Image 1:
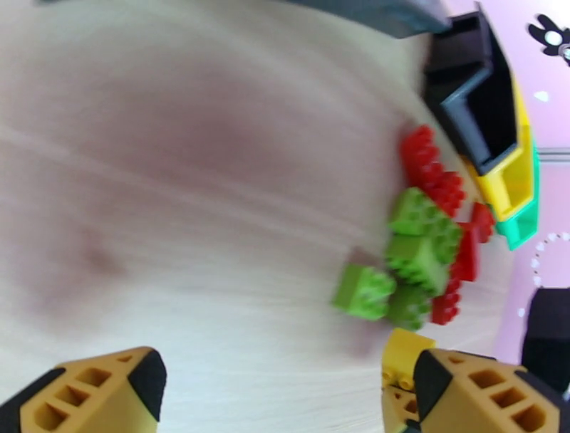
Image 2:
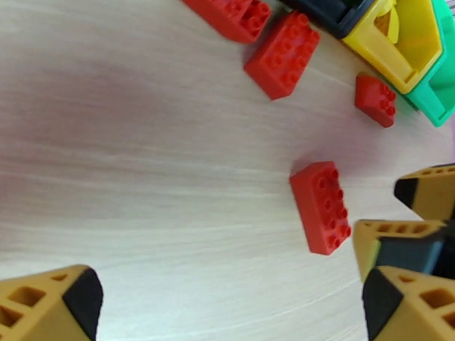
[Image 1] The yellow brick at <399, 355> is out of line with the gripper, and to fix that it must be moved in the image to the left.
